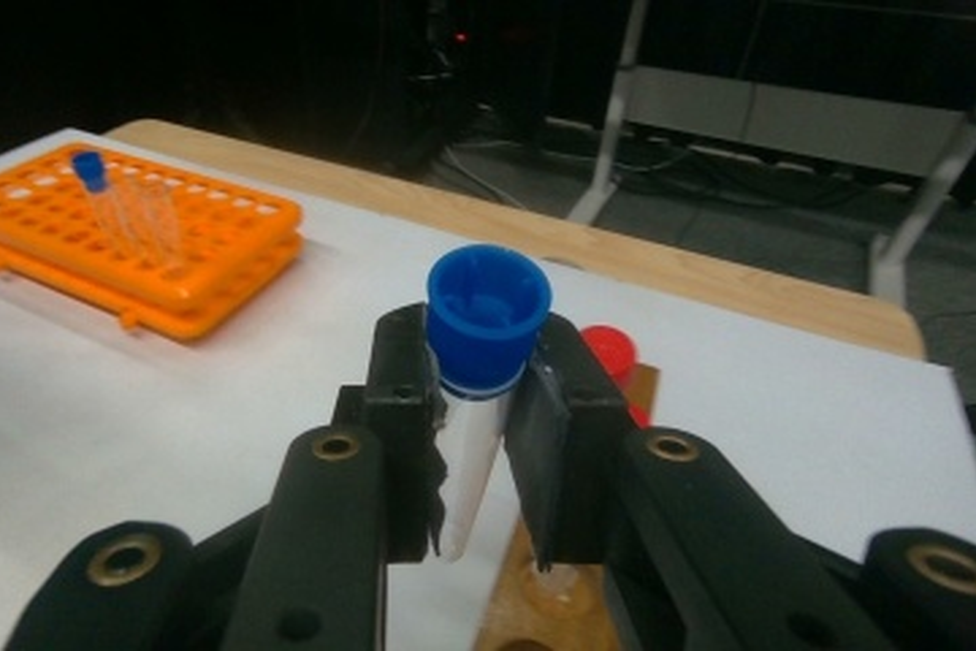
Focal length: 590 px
Prompt: Suppose the blue cap at [489, 291] and the orange rack at [39, 237] traded containers that were each made to measure. Which would end up not fitting, the orange rack at [39, 237] or the blue cap at [489, 291]?
[a] the blue cap
[b] the orange rack
Response: [b]

Prompt: Want the orange rack at [39, 237] farther from the image centre? Push it from which side, right or left?
[a] left
[b] right
Response: [b]

